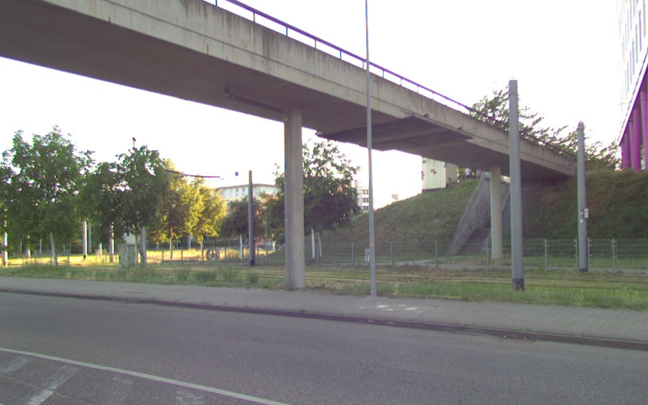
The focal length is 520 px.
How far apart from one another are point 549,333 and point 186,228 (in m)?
48.8

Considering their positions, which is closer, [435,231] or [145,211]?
[145,211]

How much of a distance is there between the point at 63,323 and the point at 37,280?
15.0 metres

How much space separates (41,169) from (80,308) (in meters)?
17.2

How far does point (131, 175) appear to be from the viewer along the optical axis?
23521 millimetres

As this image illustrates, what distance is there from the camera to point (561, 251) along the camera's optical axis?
32.2m

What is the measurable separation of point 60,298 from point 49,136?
46.2 ft

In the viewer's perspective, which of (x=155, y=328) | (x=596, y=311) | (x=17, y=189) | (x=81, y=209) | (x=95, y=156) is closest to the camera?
(x=155, y=328)

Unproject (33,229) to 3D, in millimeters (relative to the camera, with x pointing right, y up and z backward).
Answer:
(-16237, -1467, -28699)

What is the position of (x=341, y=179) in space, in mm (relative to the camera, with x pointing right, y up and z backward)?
(1237, 1561, -37700)

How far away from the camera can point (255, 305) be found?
43.1 ft

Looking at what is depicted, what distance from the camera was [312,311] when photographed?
11787mm

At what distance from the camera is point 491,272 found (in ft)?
79.0

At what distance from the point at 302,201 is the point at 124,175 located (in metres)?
10.3

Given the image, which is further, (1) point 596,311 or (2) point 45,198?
(2) point 45,198

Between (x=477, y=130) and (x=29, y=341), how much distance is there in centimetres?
2194

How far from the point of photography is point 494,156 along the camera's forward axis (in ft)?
95.9

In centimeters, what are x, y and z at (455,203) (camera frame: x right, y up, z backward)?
(1061, -8, -4286)

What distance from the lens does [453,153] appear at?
27.6m

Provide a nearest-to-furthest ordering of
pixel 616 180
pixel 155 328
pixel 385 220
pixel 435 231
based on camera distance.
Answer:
pixel 155 328, pixel 616 180, pixel 435 231, pixel 385 220

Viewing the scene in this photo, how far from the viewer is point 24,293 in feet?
57.7

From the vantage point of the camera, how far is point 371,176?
14.4 m

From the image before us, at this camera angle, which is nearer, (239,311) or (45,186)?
(239,311)
